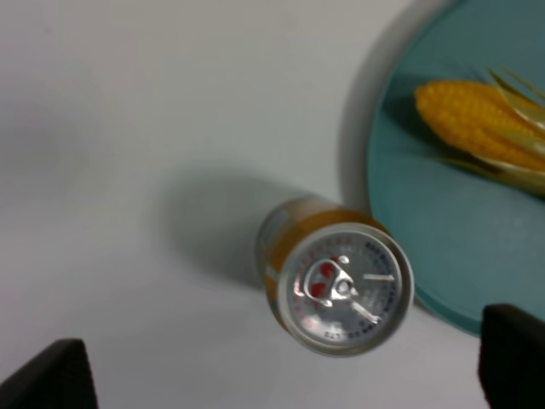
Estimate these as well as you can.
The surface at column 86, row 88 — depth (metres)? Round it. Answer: 0.30 m
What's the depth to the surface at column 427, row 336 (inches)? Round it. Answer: 13 in
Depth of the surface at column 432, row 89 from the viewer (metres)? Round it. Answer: 0.28 m
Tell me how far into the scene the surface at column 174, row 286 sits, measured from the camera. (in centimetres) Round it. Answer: 31 cm
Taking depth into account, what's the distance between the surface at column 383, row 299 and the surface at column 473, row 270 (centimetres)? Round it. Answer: 13 cm
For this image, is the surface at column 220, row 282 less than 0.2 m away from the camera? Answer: no
